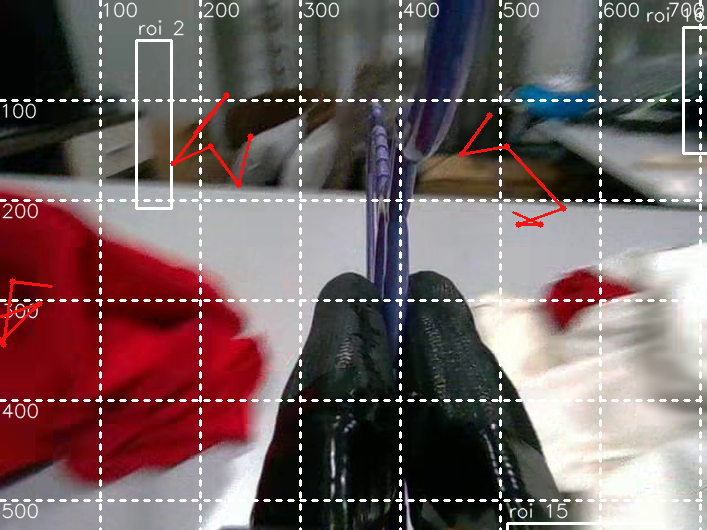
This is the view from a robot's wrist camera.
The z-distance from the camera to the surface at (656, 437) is 22.8 cm.
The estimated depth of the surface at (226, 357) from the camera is 29.9 cm.
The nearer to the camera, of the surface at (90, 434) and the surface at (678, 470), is the surface at (678, 470).
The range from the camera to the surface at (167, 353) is 26.8 cm.
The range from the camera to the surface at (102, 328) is 25.7 cm.
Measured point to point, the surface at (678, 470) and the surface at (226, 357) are 25.3 cm apart.
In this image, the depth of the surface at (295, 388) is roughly 6.5 cm.
